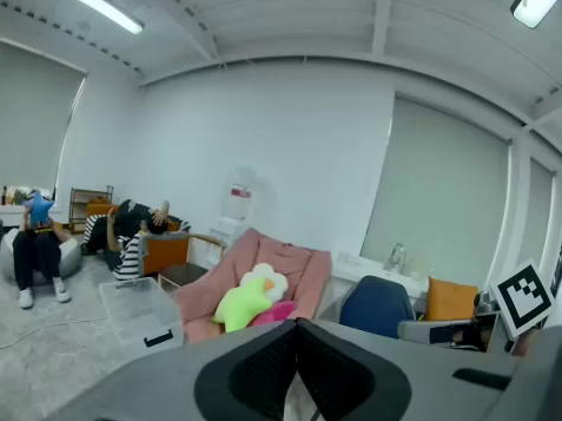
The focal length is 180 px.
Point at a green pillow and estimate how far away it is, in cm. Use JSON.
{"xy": [243, 303], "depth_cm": 76.9}
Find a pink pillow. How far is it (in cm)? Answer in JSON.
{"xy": [279, 311], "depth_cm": 85.8}
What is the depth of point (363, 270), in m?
1.319
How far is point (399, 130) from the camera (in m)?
1.437
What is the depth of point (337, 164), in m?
1.509
